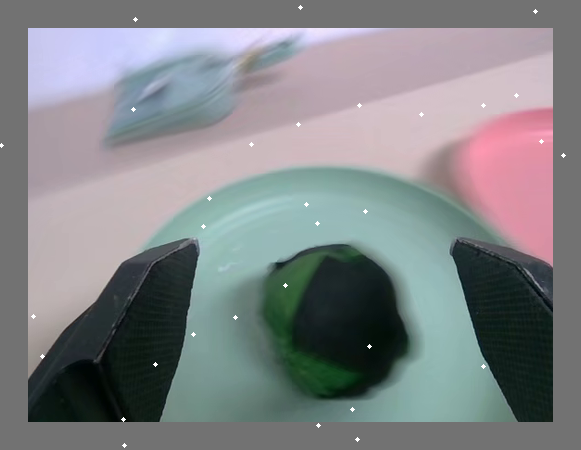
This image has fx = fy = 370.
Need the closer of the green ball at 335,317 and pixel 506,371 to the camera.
pixel 506,371
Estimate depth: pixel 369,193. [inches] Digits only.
9.1
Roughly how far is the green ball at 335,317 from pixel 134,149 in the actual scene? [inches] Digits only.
10.2
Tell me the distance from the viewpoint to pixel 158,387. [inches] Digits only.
2.9
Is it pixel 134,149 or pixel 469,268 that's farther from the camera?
pixel 134,149
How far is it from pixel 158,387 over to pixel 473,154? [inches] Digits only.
9.9
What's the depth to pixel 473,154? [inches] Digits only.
10.0
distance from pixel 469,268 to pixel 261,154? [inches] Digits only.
8.6
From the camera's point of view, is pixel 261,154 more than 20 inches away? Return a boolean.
False
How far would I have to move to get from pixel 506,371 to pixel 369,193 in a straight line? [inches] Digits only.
6.4
